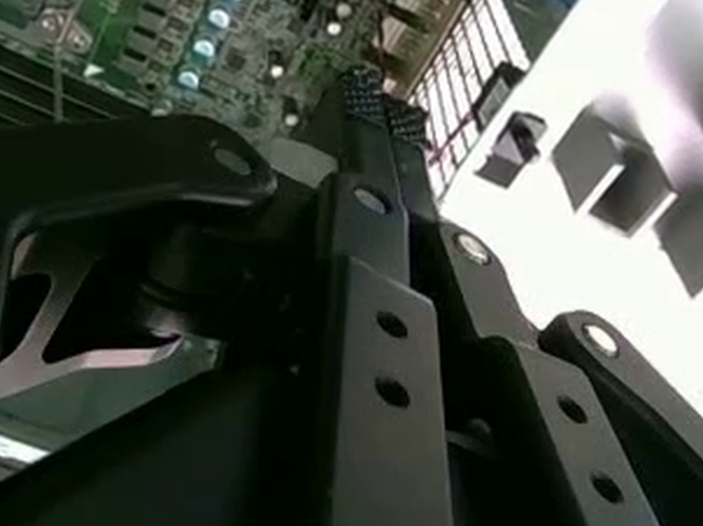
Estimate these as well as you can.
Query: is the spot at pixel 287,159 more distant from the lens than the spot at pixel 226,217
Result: Yes.
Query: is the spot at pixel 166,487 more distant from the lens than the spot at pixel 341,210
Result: No.
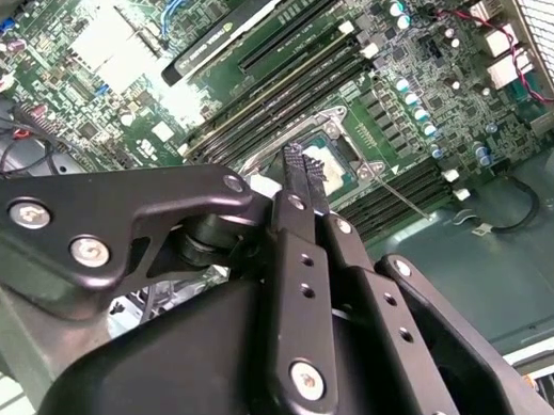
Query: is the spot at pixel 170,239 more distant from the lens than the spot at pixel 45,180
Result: Yes.
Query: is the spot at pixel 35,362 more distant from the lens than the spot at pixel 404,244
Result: No.
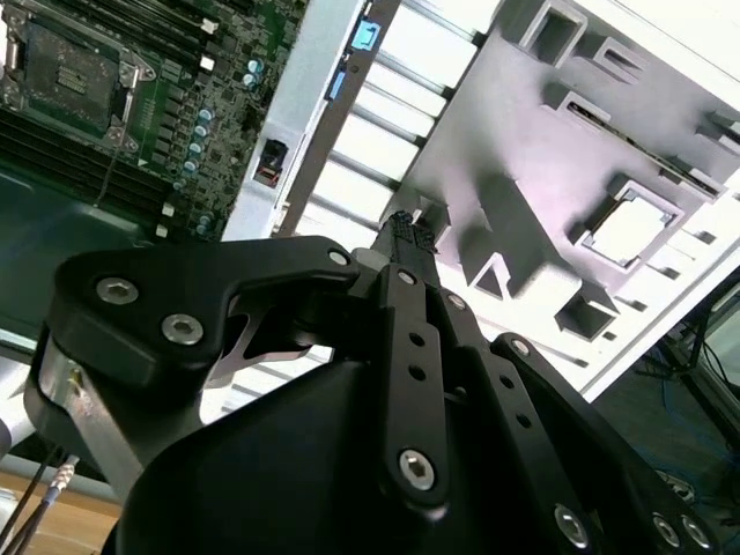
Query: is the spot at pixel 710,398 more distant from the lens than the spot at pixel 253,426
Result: Yes.
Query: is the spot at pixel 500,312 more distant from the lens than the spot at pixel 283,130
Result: Yes.
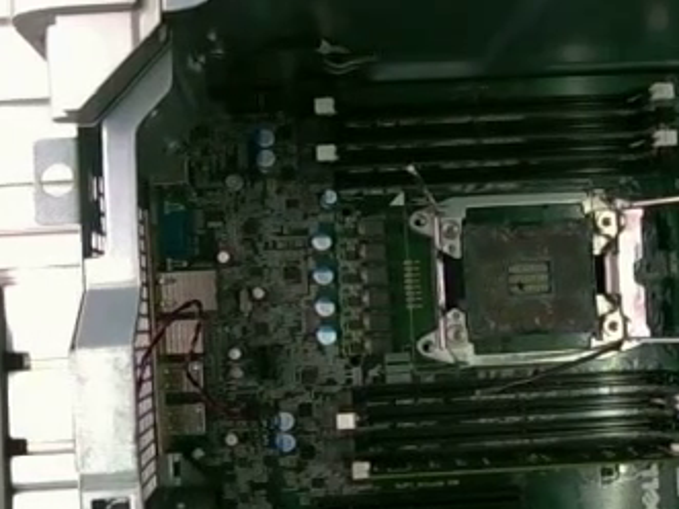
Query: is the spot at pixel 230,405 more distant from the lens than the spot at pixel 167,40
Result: Yes.
